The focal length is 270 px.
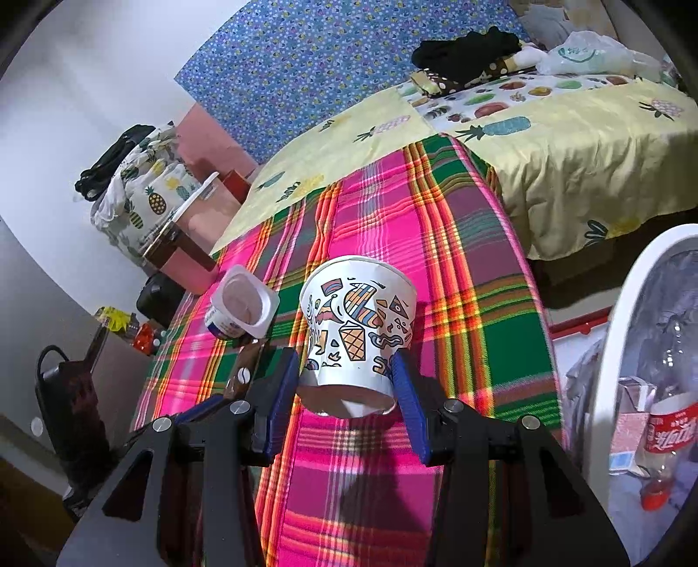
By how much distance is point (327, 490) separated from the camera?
127mm

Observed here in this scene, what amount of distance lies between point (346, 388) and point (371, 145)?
2.271ft

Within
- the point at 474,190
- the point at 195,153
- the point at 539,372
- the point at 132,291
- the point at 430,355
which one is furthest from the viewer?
the point at 195,153

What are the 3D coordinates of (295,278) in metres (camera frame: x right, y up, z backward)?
(-0.051, 0.013, -0.287)

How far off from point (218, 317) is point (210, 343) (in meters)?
0.10

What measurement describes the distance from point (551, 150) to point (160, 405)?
28.09 inches

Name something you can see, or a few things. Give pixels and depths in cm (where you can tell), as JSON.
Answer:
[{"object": "red-labelled plastic bottle", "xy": [668, 440]}, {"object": "small carton", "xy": [628, 418]}, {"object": "white bin", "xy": [628, 331]}, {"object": "patterned paper cup", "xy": [357, 331], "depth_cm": 11.9}]

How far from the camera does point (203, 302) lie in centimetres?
41.8

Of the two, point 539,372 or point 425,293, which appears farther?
point 425,293

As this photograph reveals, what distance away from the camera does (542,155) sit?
0.938 ft

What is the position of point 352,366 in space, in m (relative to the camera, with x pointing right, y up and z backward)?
(0.004, -0.032, -0.108)

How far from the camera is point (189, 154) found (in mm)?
1295

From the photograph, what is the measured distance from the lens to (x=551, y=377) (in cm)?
10.0

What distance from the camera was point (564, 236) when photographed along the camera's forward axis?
342 millimetres

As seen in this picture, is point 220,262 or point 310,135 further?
point 310,135

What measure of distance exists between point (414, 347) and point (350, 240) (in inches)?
5.69

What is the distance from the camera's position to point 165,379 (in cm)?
34.2

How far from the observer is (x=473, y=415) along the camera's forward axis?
7.1cm
